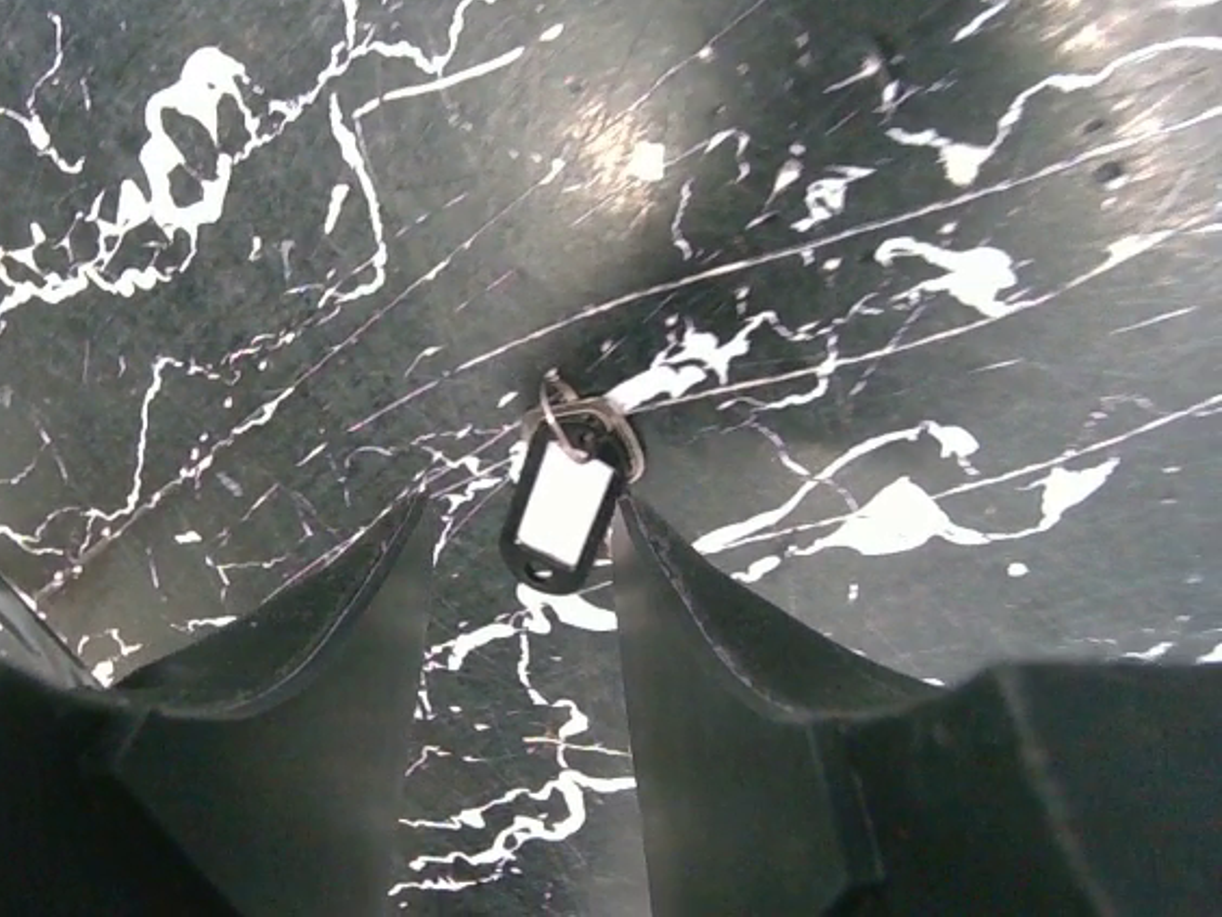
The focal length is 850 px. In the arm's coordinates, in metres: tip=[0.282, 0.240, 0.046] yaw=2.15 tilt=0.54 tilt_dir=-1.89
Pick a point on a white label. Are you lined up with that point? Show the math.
White label: at (568, 488)
Going straight down, the gripper lands at: (571, 445)
Gap right in the image ~ -0.001 m
Gap up in the image ~ -0.010 m
Image right, in the arm's axes = (cos(yaw), sin(yaw)) = (cos(2.15), sin(2.15)) = (-0.547, 0.837)
Image up, in the arm's axes = (-sin(yaw), cos(yaw)) = (-0.837, -0.547)
Move = gap right * image right + gap up * image up = -0.001 * (-0.547, 0.837) + (-0.010) * (-0.837, -0.547) = (0.009, 0.005) m
Goal = tip + move = (0.282, 0.240) + (0.009, 0.005) = (0.291, 0.245) m
Distance to move = sqrt(0.009**2 + 0.005**2) = 0.010 m
Lined up (within 0.02 m)? 0.010 < 0.02, so yes
